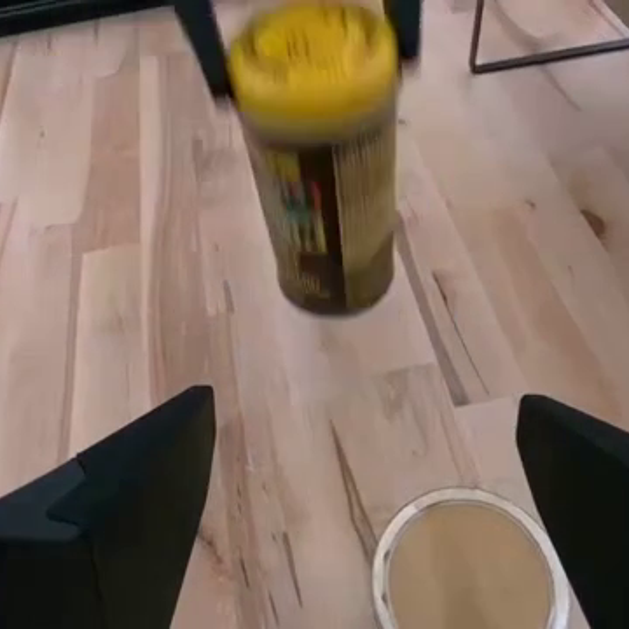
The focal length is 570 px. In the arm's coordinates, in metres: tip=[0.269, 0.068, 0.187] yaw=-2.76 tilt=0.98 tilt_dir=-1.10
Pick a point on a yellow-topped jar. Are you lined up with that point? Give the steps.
Yellow-topped jar: pixel (311, 53)
Going straight down, the gripper lands at: (384, 532)
Offset right in the picture ≈ -0.009 m
Offset up in the picture ≈ 0.088 m
Picture right, in the arm's axes = (cos(yaw), sin(yaw)) = (cos(-2.76), sin(-2.76)) = (-0.928, -0.372)
Picture up, in the arm's axes = (-sin(yaw), cos(yaw)) = (0.372, -0.928)
Move = offset right * picture right + offset up * picture up = -0.009 * (-0.928, -0.372) + 0.088 * (0.372, -0.928) = (0.041, -0.078) m
Goal = tip + move = (0.269, 0.068) + (0.041, -0.078) = (0.310, -0.010) m
Distance to move = sqrt(0.041^2 + (-0.078)^2) = 0.088 m
Lined up (within 0.02 m)? 0.088 >= 0.02, so no
